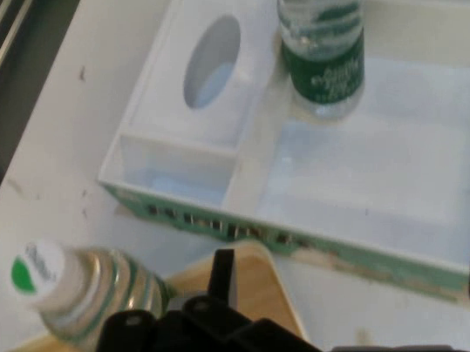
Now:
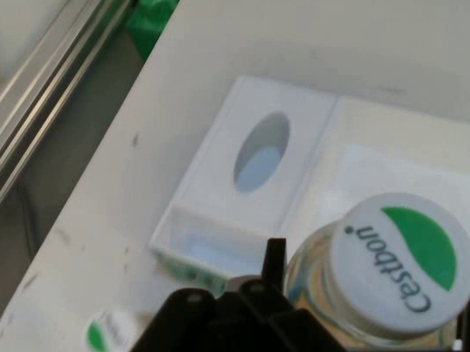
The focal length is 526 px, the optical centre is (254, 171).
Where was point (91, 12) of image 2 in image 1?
out of view
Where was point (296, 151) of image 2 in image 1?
[250, 56]
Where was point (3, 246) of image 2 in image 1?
out of view
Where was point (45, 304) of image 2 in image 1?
[5, 259]
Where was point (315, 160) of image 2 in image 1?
[271, 64]
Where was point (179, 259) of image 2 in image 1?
[132, 190]
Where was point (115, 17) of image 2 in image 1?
out of view
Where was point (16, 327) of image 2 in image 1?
out of view
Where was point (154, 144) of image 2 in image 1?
[102, 76]
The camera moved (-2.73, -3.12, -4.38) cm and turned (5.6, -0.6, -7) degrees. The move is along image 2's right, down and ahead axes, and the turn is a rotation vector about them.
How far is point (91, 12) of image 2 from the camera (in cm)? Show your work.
Same point in image 1: out of view, so can't triangulate
Estimated depth ≈ 75.2 cm
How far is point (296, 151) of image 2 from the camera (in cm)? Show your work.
Same point in image 1: (250, 56)
Lens distortion: small
Corrected for the turn = (250, 56) rotated by (-5.6, 0.6, 7) degrees = (266, 109)
Disparity in y = 109 - 151 = -42 px
Pixels from centre = 109 - 171 = -62 px
Depth = (focal length · move down - pixels from centre · move ahead) / disparity = (526 · (-3.12) - (-62) · (-4.38)) / (-42) = (-1641.12 - 271.56) / (-42) = -1912.68 / (-42) = 45.5 cm
